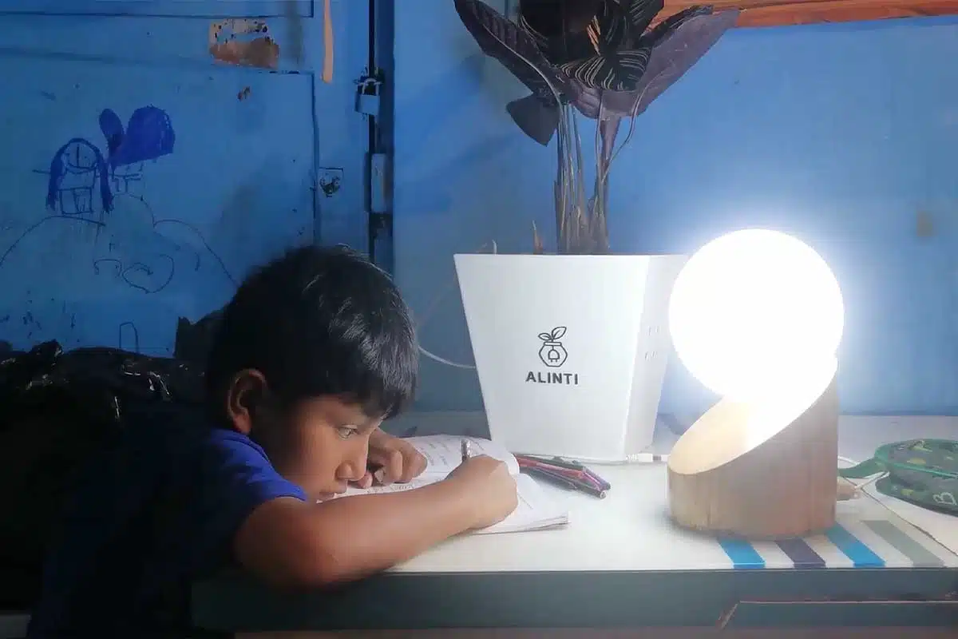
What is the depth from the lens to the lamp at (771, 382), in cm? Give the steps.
Edge pixels: (760, 228), (760, 537)
Physical size across the line of sight ≈ 27.2 cm
Size in the image = 537 - 228 = 309 px
Focal length ≈ 810 px
Depth = focal length · physical size / size in the image = 810 · 27.2 / 309 = 71.3 cm
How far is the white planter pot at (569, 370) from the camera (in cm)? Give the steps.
Edge pixels: (454, 261), (686, 261)
Physical size across the line of sight ≈ 25.4 cm
Size in the image = 686 - 454 = 232 px
Depth = focal length · physical size / size in the image = 810 · 25.4 / 232 = 88.7 cm
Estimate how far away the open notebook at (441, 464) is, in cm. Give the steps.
Edge pixels: (340, 495), (568, 522)
Physical size across the line of sight ≈ 22.5 cm
Size in the image = √((568 - 340)² + (522 - 495)²) = 230 px
Depth = focal length · physical size / size in the image = 810 · 22.5 / 230 = 79.2 cm
